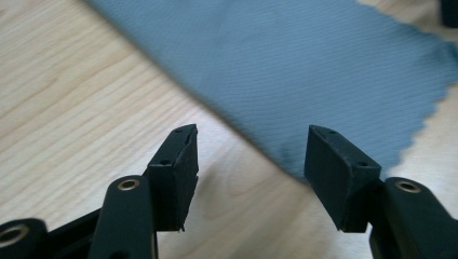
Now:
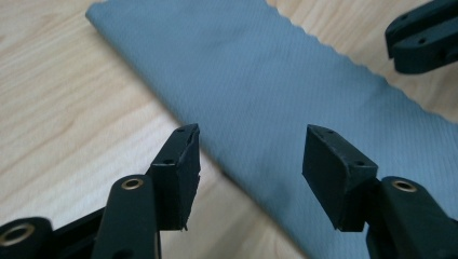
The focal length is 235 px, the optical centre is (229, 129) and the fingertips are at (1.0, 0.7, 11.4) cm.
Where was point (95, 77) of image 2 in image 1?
[80, 38]
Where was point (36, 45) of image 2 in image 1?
[30, 15]
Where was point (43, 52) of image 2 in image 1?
[36, 20]
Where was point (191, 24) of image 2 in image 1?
out of view
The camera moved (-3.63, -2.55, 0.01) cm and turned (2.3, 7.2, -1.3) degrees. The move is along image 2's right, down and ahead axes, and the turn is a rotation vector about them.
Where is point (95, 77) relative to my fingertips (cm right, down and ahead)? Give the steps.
Same point in image 1: (80, 38)
Lens distortion: small
Corrected for the turn = (80, 38) rotated by (-2.3, -7.2, 1.3) degrees = (40, 37)
Disparity in x = 40 − 95 = -55 px
Pixels from centre = 40 − 229 = -189 px
Depth = (focal length × move right − pixels from centre × move ahead) / disparity = (235 × (-3.63) − (-189) × 0.01) / (-55) = (-853.05 − (-1.89)) / (-55) = -851.16 / (-55) = 15.5 cm
Right of the camera = (x − centre x) × depth / focal length = (95 − 229) × 15.5 / 235 = -8.8 cm
Down from the camera = (y − centre y) × depth / focal length = (77 − 129) × 15.5 / 235 = -3.4 cm
From the fingertips = (right, down, depth) − fingertips = (-8.8, -3.4, 15.5) − (1.0, 0.7, 11.4) = (-9.8, -4.1, 4.1) cm
Is that point where the fingertips would close? no
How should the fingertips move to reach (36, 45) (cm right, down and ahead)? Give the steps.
Same point in image 1: (30, 15)
Lens distortion: small
Corrected for the turn = (30, 15) rotated by (-2.3, -7.2, 1.3) degrees = (-19, 8)
Disparity in x = -19 − 36 = -55 px
Pixels from centre = -19 − 229 = -248 px
Depth = (focal length × move right − pixels from centre × move ahead) / disparity = (235 × (-3.63) − (-248) × 0.01) / (-55) = (-853.05 − (-2.48)) / (-55) = -850.57 / (-55) = 15.5 cm
Right of the camera ≈ -12.9 cm
Down from the camera ≈ -5.6 cm
From the fingertips = (right, down, depth) − fingertips = (-12.9, -5.6, 15.5) − (1.0, 0.7, 11.4) = (-13.9, -6.3, 4.1) cm
Is that point where the fingertips would close? no
